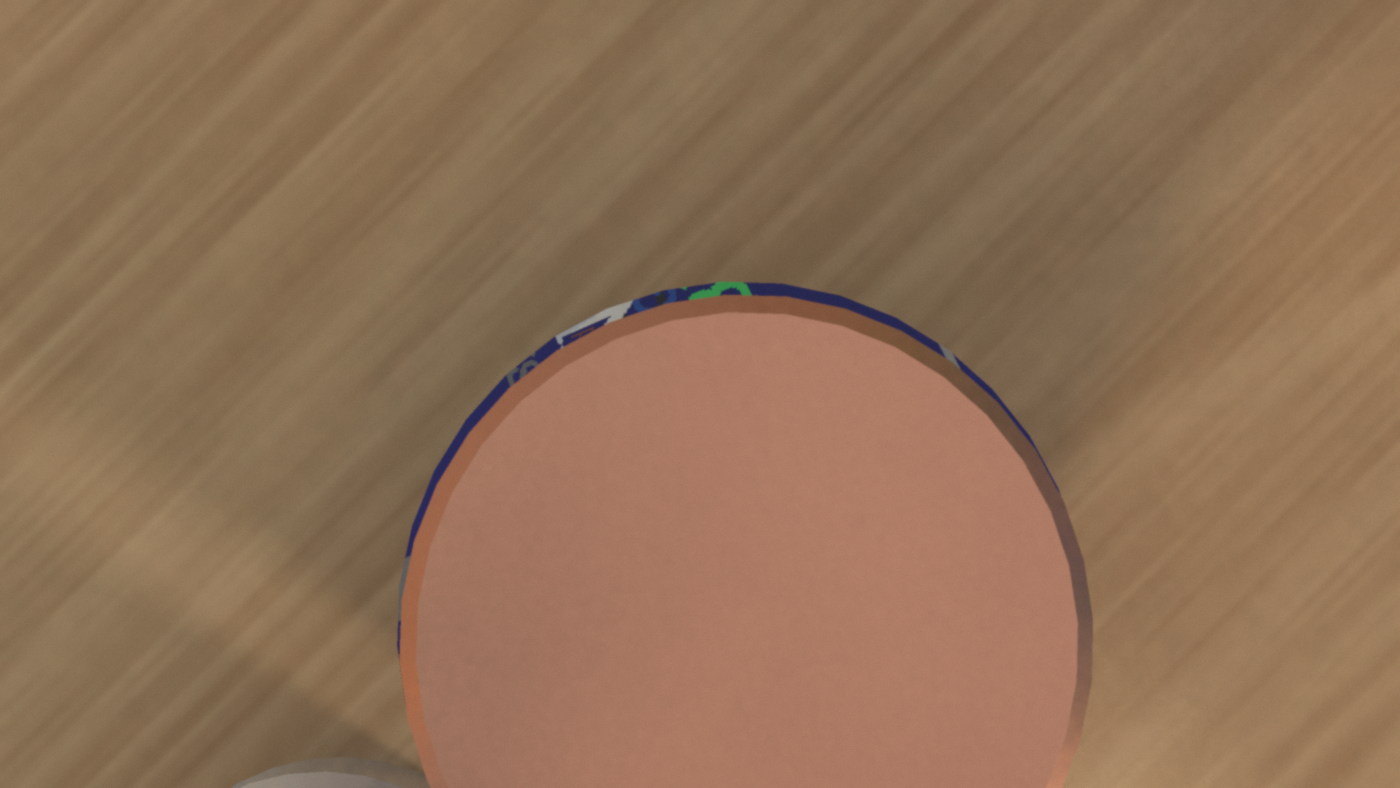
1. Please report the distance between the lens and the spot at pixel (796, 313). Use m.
0.19 m
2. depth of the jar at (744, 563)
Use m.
0.19 m
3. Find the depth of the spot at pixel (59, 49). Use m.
0.31 m
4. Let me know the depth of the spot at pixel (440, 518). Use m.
0.19 m
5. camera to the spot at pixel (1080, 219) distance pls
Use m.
0.30 m
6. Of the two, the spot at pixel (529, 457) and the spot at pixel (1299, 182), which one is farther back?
the spot at pixel (1299, 182)
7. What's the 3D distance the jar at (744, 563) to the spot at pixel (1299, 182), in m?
0.15 m
